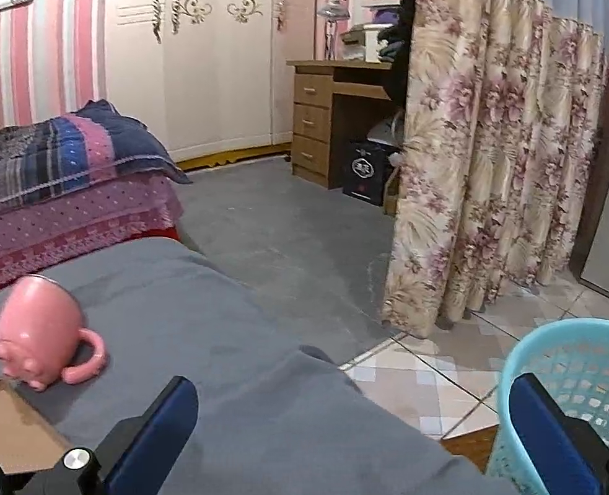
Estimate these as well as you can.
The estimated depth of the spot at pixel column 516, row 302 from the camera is 4 ft.
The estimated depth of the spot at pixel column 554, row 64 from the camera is 3 ft.
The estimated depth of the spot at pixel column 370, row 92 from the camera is 6 ft.
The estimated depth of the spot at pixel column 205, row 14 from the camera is 7 ft.
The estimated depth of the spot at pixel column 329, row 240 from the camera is 5 ft.
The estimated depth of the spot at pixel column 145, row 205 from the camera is 4 ft.
